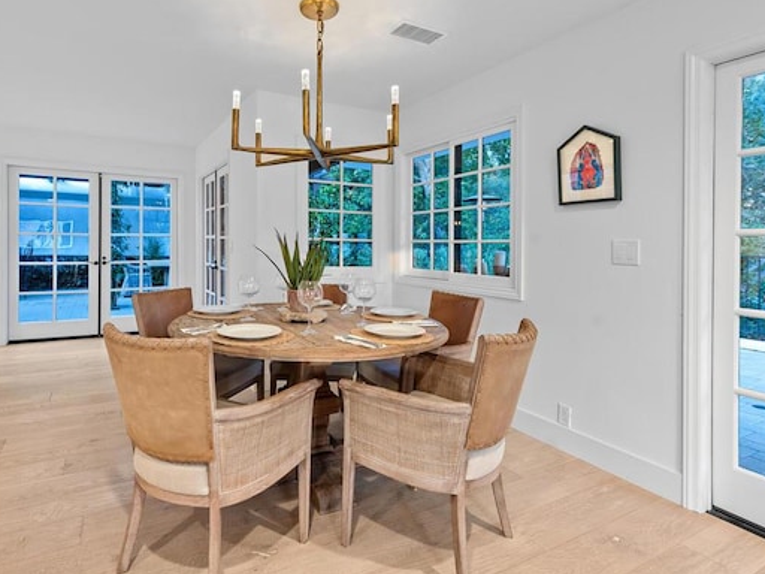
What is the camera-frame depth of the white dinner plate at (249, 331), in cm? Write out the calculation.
Opposite edges: (216, 333), (282, 330)
Physical size parallel to the image plane ≈ 27.1 cm
Size in pixels = √((282 - 216)² + (333 - 330)²) = 66 px
Focal length ≈ 460 px
Distance = focal length × physical size / size in pixels = 460 × 27.1 / 66 = 188.9 cm
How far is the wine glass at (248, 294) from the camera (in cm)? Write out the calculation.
Opposite edges: (250, 275), (250, 309)
Physical size parallel to the image plane ≈ 18.1 cm
Size in pixels = 309 - 275 = 34 px
Distance = focal length × physical size / size in pixels = 460 × 18.1 / 34 = 244.9 cm
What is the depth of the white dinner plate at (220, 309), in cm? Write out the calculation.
Opposite edges: (193, 310), (242, 310)
Physical size parallel to the image plane ≈ 26.4 cm
Size in pixels = 242 - 193 = 49 px
Distance = focal length × physical size / size in pixels = 460 × 26.4 / 49 = 247.8 cm
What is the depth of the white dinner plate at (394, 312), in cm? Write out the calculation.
Opposite edges: (370, 313), (417, 313)
Physical size parallel to the image plane ≈ 24.7 cm
Size in pixels = 417 - 370 = 47 px
Distance = focal length × physical size / size in pixels = 460 × 24.7 / 47 = 241.7 cm
